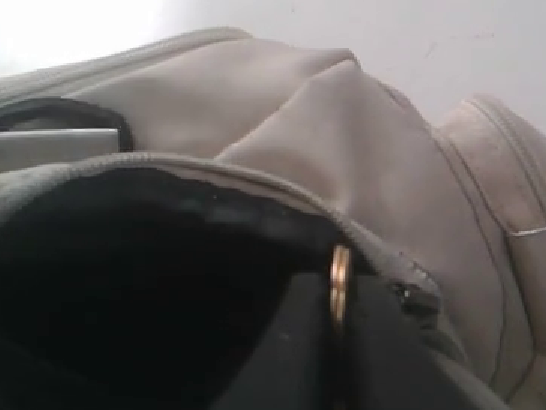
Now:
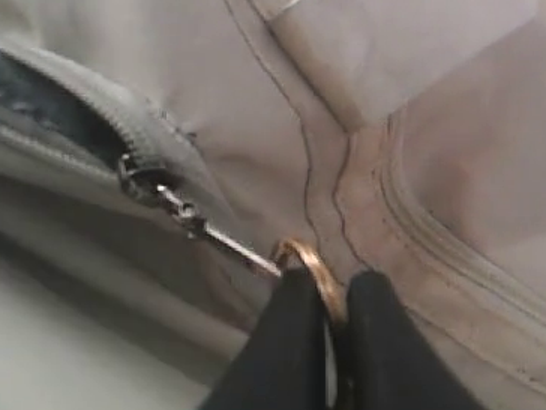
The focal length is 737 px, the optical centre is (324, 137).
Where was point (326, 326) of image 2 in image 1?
on the gripper
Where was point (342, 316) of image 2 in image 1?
on the gripper
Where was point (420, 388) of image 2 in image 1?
on the gripper
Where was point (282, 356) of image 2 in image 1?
on the gripper
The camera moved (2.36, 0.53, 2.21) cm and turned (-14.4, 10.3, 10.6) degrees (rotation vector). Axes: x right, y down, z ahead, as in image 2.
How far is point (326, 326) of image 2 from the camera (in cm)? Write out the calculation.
Match in image 1: it moves with the camera, so can't triangulate
Estimated depth ~ 10.0 cm
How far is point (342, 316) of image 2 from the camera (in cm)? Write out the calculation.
Match in image 1: it moves with the camera, so can't triangulate
Estimated depth ~ 10.3 cm
